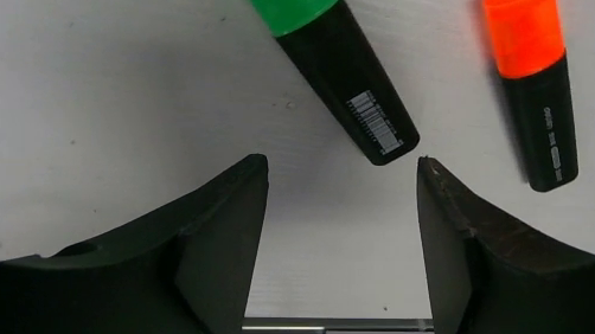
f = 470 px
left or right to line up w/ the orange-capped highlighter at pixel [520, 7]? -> Right, I think.
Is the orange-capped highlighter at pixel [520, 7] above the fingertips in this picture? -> Yes.
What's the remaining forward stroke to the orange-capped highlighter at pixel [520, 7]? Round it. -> About 5 centimetres, forward only.
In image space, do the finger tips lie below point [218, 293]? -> No.
